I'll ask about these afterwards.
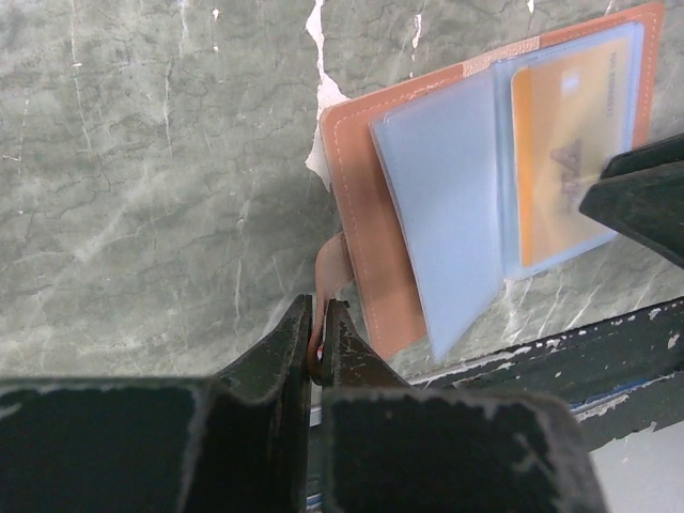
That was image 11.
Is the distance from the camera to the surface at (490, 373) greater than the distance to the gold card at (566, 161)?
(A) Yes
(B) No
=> A
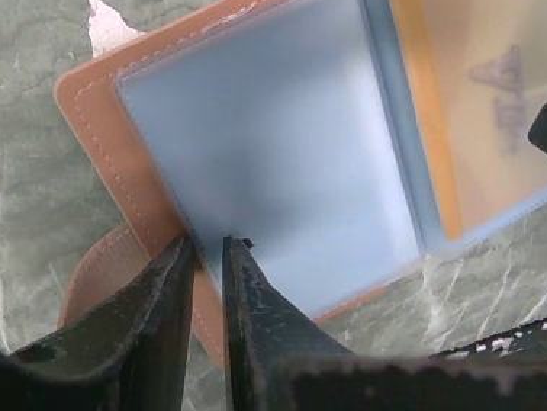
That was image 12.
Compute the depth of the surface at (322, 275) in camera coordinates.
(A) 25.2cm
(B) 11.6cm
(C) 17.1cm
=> C
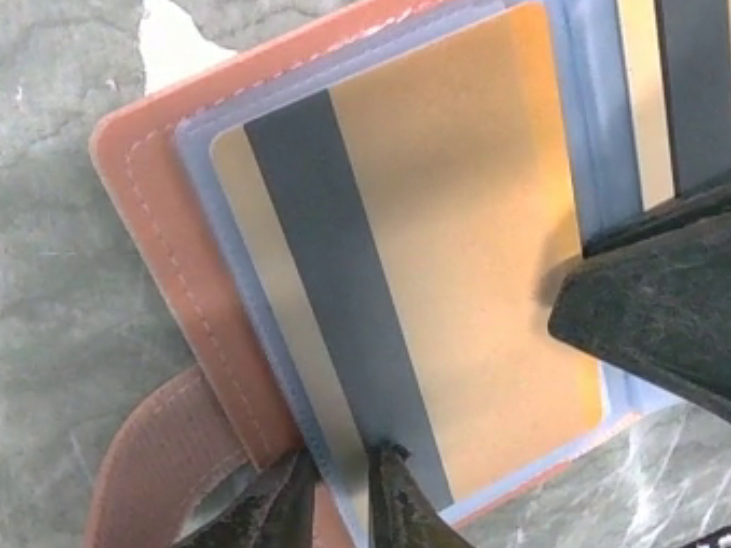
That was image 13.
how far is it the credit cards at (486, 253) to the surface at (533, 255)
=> 1.0cm.
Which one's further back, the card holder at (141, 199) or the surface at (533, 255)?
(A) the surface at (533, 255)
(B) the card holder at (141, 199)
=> A
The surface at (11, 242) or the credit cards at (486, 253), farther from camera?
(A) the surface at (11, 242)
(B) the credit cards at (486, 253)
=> B
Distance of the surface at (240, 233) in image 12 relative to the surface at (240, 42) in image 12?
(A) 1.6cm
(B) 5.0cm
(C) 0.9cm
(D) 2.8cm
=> B
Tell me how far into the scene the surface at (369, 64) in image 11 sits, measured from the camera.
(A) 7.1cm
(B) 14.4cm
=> B
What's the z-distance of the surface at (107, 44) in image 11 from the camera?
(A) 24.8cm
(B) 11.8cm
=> B
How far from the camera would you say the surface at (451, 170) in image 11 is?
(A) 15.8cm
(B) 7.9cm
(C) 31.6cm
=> A
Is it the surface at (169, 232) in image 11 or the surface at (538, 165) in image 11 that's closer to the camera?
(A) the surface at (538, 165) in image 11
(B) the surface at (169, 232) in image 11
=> B
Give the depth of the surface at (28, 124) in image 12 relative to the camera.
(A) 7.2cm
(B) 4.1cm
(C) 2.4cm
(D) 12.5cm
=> D
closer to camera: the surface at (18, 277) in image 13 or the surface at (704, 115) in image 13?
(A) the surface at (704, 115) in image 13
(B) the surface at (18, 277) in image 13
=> B
